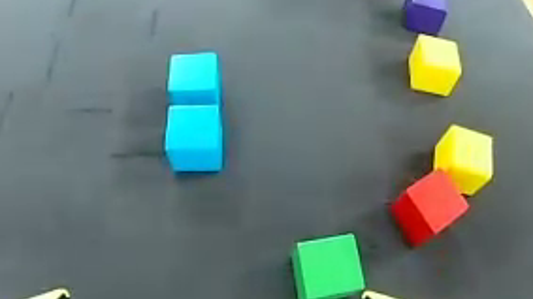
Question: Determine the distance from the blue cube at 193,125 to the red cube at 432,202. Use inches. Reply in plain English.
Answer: Best guess: 6 in.

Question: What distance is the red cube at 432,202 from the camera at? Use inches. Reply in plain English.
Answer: 8 in.

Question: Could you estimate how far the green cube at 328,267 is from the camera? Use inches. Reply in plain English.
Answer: It's about 7 in away.

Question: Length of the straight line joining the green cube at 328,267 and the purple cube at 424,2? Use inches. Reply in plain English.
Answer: Around 9 in.

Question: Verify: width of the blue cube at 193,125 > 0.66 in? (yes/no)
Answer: yes

